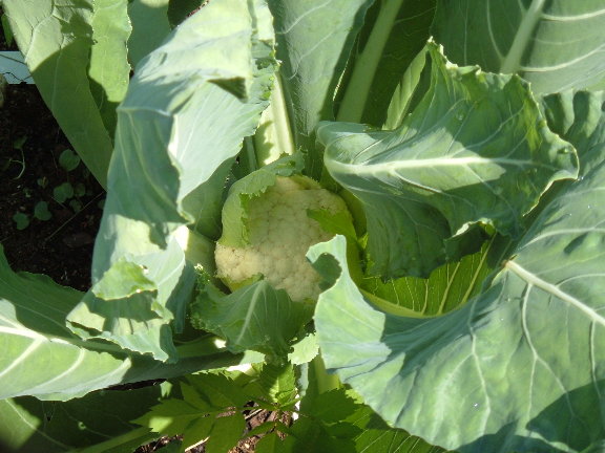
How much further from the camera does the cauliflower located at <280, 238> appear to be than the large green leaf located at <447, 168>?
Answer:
The cauliflower located at <280, 238> is farther by 0.189m.
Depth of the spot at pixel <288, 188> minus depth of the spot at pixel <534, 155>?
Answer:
About 0.228m.
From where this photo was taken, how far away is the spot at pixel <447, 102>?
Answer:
It's 0.844m away.
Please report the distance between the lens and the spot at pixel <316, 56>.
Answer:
Approximately 0.981m.
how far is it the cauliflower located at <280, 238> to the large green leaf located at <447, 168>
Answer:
It's about 0.236m.
